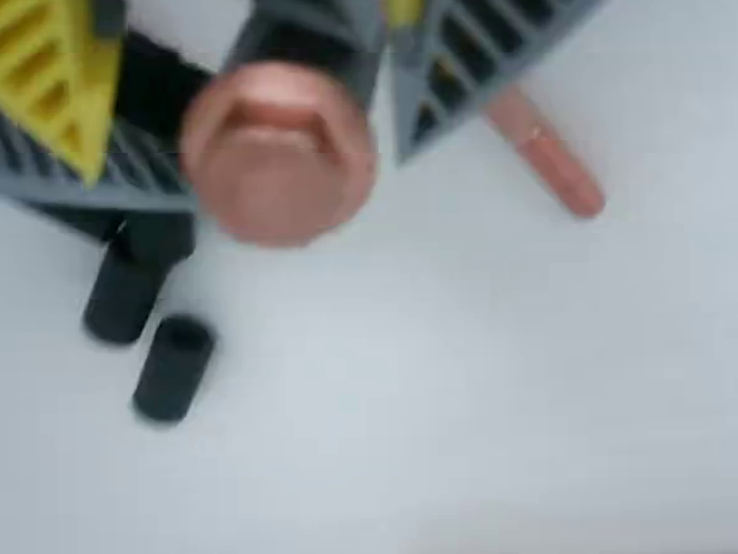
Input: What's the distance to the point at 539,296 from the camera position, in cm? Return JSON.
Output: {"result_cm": 34.7}
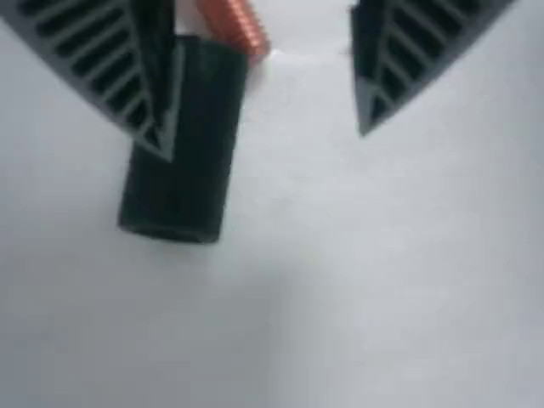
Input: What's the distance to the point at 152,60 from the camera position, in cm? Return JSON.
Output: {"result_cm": 7.3}
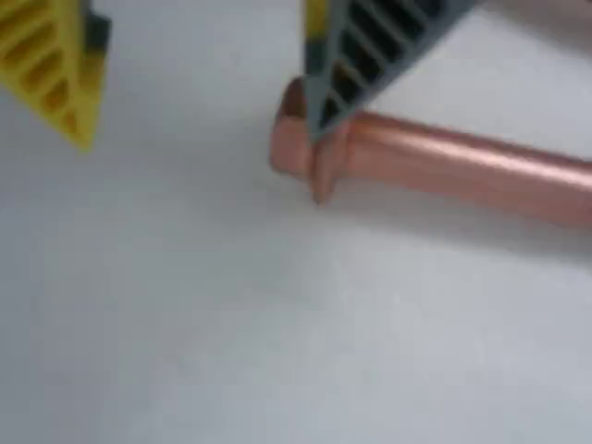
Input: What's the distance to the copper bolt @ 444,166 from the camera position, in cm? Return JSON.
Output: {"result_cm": 13.4}
